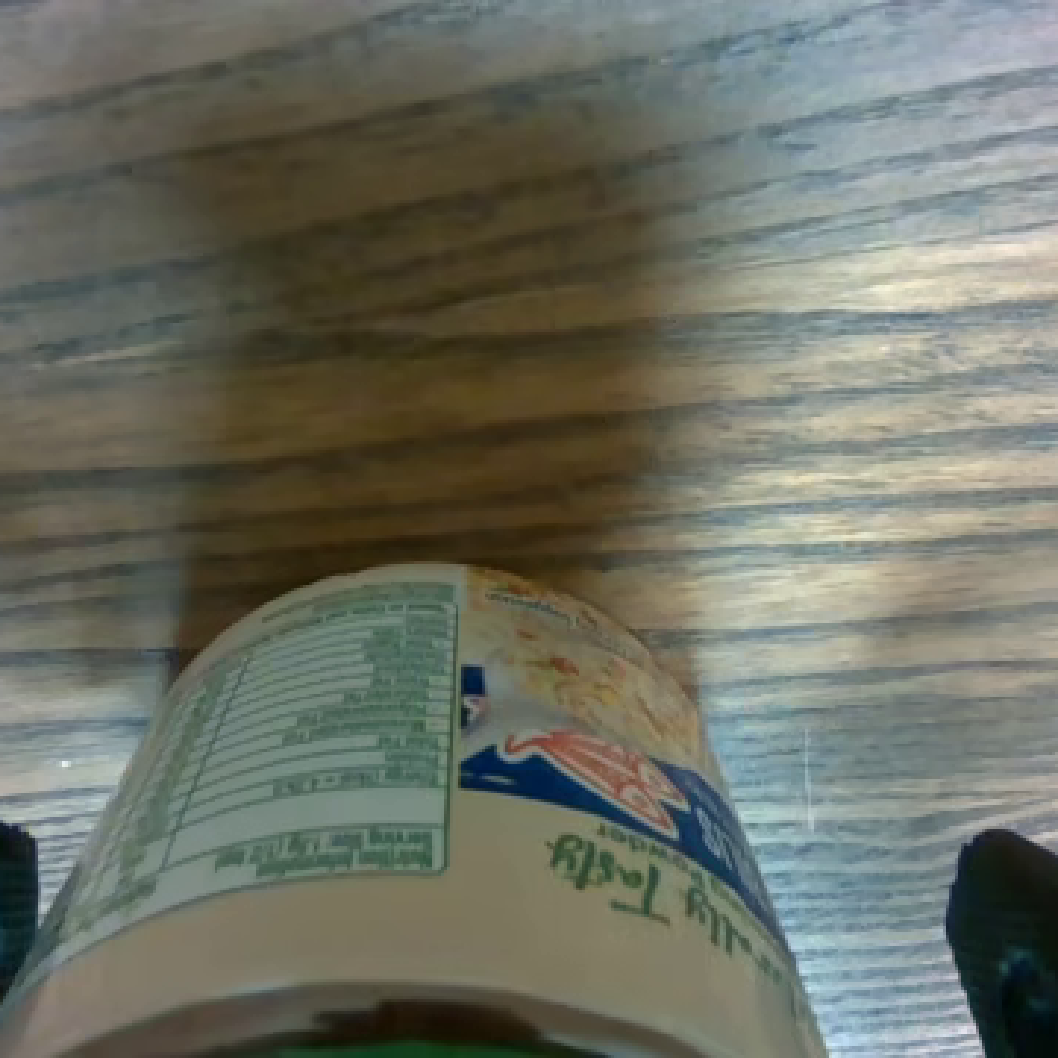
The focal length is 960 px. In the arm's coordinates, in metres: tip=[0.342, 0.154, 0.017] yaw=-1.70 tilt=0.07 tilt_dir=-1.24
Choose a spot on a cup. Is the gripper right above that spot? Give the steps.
Cup: pixel (421, 853)
Where the gripper would land: (488, 740)
Error right in the picture ~ -0.007 m
Error up in the picture ~ 0.022 m, after correcting for the viewing angle (in raw pixels, the point is below the landing spot)
Picture right, in the arm's axes = (cos(yaw), sin(yaw)) = (cos(-1.70), sin(-1.70)) = (-0.129, -0.992)
Picture up, in the arm's axes = (-sin(yaw), cos(yaw)) = (0.992, -0.129)
Move = error right * picture right + error up * picture up = -0.007 * (-0.129, -0.992) + 0.022 * (0.992, -0.129) = (0.023, 0.004) m
New position = tip + move = (0.342, 0.154) + (0.023, 0.004) = (0.365, 0.158) m
Length of the move = sqrt(0.023**2 + 0.004**2) = 0.023 m
Lined up (within 0.02 m)? 0.023 >= 0.02, so no
